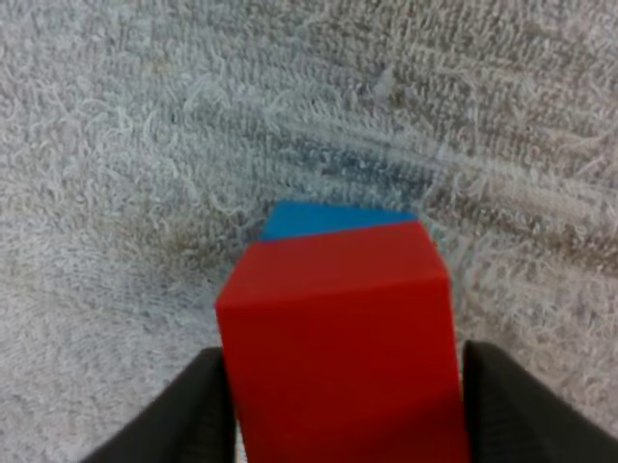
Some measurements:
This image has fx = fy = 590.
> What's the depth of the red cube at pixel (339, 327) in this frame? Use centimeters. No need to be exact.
11
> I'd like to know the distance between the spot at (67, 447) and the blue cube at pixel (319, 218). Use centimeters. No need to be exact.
12
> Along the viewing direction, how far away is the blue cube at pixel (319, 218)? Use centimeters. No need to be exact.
16
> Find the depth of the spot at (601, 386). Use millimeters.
182
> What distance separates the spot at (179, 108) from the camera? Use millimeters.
164
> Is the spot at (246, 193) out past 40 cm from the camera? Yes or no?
no
